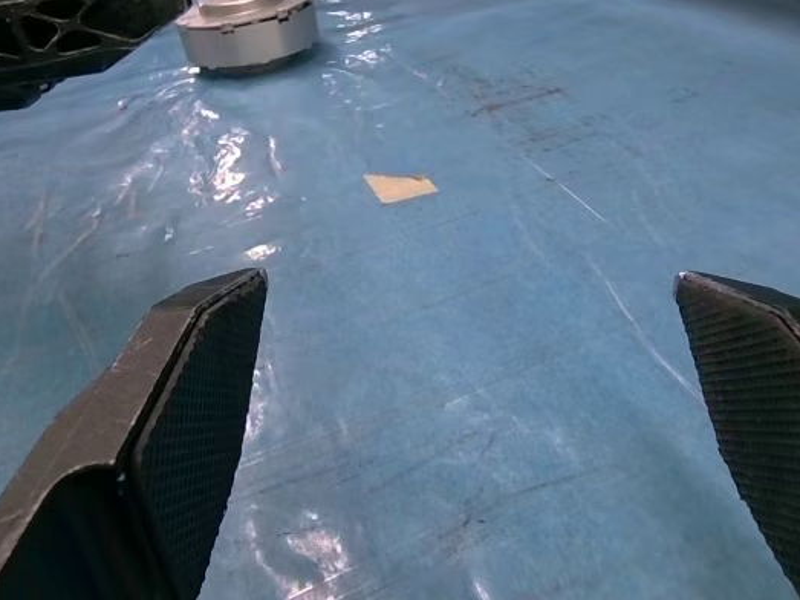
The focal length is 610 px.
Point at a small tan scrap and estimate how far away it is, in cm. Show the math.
Position in the image: (398, 187)
Edges: (372, 189), (436, 189)
Apparent size = 436 - 372 = 64 px
Real size ~ 2.7 cm
Distance from the camera = focal length * real size / apparent size = 610 * 2.7 / 64 = 25.7 cm
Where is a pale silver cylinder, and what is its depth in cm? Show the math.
Position in the image: (245, 26)
Edges: (181, 38), (315, 14)
Apparent size = sqrt((315 - 181)**2 + (38 - 14)**2) = 136 px
Real size ~ 8.4 cm
Distance from the camera = focal length * real size / apparent size = 610 * 8.4 / 136 = 37.7 cm
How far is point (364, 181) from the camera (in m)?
0.262
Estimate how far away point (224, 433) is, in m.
0.080
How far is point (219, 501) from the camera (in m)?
0.077
